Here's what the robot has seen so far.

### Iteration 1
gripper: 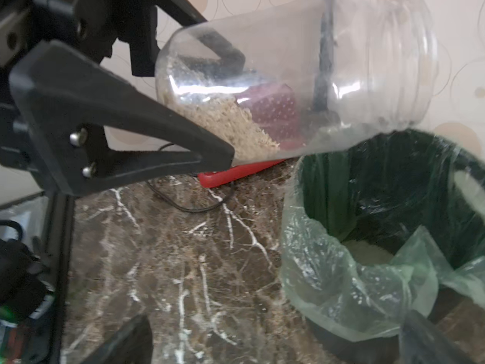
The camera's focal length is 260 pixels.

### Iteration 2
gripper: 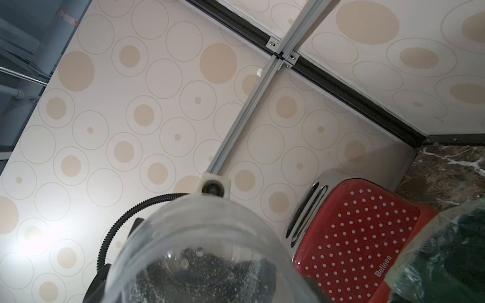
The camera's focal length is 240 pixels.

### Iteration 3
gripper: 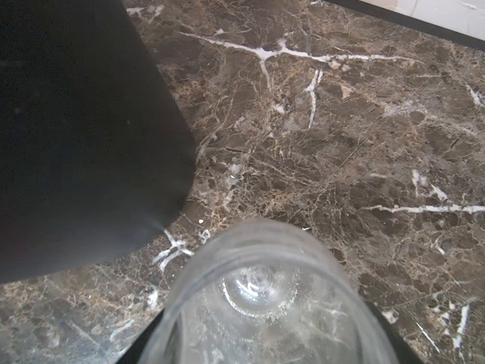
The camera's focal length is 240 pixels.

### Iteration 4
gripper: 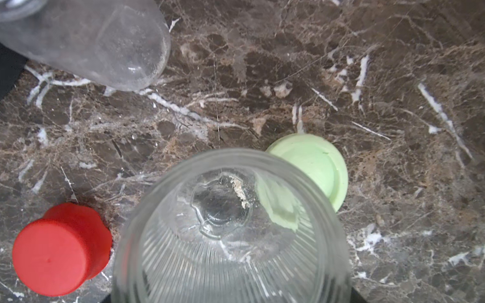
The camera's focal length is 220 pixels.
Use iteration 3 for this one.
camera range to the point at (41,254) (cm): 13.3
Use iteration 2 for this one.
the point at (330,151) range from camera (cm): 71.6
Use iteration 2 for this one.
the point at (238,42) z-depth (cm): 67.8
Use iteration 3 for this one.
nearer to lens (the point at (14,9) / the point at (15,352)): point at (14,9)
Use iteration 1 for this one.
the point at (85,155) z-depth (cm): 11.5
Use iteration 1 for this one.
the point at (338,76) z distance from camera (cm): 10.6
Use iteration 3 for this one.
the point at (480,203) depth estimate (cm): 23.5
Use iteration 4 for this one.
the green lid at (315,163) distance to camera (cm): 19.7
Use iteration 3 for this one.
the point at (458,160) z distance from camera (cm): 24.5
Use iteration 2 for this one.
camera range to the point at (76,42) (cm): 61.9
